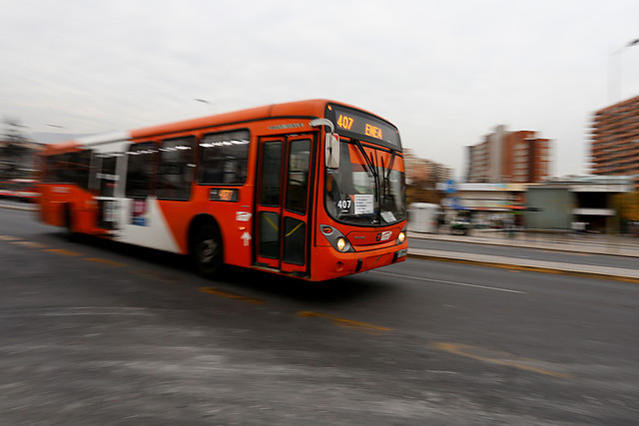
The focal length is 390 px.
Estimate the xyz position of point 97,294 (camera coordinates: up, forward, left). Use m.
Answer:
(-1.22, 5.73, 3.31)

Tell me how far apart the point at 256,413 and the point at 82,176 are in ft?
33.3

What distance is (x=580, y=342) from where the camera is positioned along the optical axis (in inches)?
175

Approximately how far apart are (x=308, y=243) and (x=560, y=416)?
347cm

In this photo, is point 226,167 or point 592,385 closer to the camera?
point 592,385

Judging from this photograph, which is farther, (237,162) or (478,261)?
(478,261)

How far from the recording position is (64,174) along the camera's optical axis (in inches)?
447

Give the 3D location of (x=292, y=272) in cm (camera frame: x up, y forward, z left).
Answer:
(-89, 570, 41)

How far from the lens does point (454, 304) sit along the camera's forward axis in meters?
5.94

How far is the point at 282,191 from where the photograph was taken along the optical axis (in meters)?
5.89

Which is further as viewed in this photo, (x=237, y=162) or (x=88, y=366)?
(x=237, y=162)

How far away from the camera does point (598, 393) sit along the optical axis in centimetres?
318

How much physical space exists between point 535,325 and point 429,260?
572 cm

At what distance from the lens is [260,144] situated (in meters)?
6.33

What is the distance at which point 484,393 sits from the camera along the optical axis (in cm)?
309

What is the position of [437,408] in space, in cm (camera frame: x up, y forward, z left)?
(-144, 282, -87)

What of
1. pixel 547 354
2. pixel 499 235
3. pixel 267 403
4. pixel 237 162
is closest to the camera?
pixel 267 403

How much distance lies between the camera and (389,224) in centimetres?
643

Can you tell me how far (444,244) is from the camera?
16.9m

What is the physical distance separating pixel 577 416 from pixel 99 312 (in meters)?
5.09

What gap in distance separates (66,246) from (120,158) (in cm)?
318

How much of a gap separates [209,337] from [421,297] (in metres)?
3.58

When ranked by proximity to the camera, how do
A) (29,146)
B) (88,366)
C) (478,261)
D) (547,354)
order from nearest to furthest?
(88,366) → (547,354) → (478,261) → (29,146)
